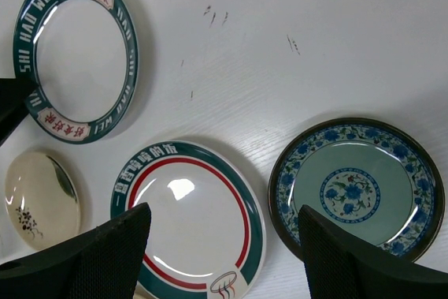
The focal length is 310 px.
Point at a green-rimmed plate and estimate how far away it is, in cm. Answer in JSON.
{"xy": [202, 261], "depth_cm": 36.1}
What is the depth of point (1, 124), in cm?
39.1
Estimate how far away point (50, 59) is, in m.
0.40
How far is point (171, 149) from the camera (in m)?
0.34
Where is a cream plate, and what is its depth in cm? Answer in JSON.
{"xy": [42, 198], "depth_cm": 44.9}
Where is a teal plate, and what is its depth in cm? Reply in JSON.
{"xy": [357, 169], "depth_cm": 28.4}
